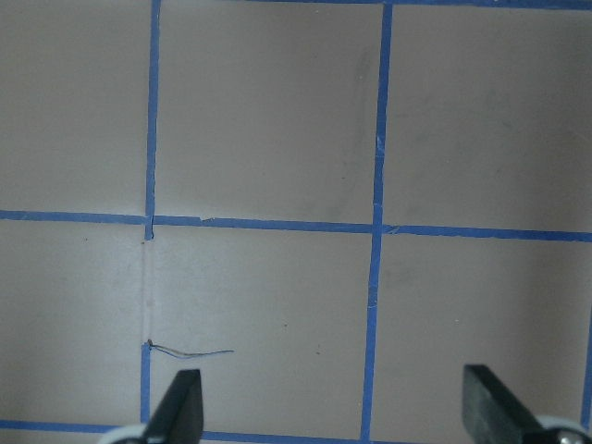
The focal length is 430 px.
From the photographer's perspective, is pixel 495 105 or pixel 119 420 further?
pixel 119 420

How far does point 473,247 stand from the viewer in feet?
1.511

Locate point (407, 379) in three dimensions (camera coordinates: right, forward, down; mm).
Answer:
(120, 472, 173)

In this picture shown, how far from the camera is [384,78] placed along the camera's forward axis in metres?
0.452

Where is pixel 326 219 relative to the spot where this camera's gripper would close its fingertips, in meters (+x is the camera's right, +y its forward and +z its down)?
(0.020, 0.304, -0.060)

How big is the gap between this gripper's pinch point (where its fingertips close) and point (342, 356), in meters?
0.328

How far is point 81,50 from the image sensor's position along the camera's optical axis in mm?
460

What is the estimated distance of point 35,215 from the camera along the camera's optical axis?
0.474 m

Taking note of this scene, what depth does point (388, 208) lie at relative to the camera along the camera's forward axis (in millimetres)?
461

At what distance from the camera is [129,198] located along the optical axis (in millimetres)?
469

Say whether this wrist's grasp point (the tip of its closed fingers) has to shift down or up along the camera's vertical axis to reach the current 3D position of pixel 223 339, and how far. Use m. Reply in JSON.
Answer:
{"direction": "down", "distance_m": 0.072}

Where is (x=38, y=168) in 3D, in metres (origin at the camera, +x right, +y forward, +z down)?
(-0.284, 0.470, -0.058)

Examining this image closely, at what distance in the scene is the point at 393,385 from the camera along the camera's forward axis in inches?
18.62

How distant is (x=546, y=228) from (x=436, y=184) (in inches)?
4.98

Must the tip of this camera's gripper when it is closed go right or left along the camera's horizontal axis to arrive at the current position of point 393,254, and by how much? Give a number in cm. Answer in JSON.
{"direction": "right", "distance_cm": 9.1}

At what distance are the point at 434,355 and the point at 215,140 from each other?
0.333m

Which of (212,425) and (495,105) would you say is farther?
(212,425)

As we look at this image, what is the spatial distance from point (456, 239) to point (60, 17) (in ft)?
1.596

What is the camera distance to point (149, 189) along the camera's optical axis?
18.41 inches

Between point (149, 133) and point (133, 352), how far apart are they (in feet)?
0.798

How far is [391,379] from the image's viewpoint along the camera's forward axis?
47.3 centimetres

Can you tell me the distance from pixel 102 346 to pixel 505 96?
514 millimetres

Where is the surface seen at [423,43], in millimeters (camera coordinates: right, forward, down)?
(131, 448, -186)

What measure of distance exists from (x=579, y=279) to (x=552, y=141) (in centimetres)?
15.0
